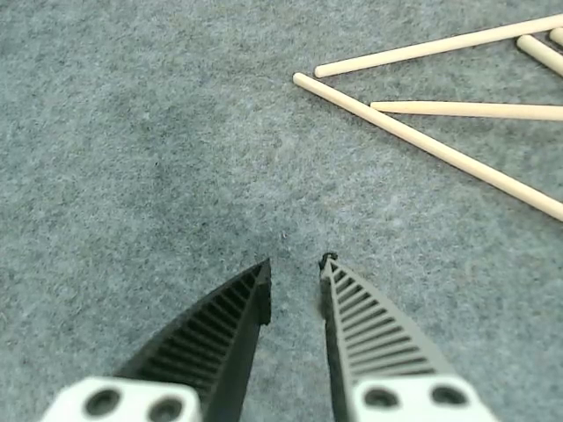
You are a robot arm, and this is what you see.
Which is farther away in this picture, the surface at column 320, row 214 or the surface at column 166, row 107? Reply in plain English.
The surface at column 166, row 107, by depth.
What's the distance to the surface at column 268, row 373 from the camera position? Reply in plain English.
15.5 cm, roughly.
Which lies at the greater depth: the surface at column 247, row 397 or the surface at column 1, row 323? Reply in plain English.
It would be the surface at column 1, row 323.
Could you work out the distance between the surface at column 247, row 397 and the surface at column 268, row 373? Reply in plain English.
approx 1.2 cm
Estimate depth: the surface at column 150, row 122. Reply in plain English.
Its depth is about 20.5 cm.
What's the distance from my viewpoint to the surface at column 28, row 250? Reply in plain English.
The surface at column 28, row 250 sits about 19.8 cm away.
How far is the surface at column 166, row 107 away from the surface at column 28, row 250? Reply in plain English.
Around 9.9 cm.
